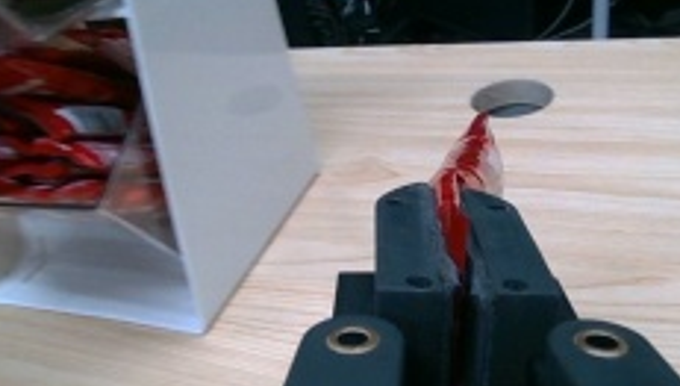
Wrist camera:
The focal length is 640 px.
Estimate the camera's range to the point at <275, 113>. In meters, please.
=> 0.318
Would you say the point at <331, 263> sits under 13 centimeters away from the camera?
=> no
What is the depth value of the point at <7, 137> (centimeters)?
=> 24.4
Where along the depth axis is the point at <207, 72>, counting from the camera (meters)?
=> 0.268
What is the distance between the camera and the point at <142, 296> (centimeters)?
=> 30.4
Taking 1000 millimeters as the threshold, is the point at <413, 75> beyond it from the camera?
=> no
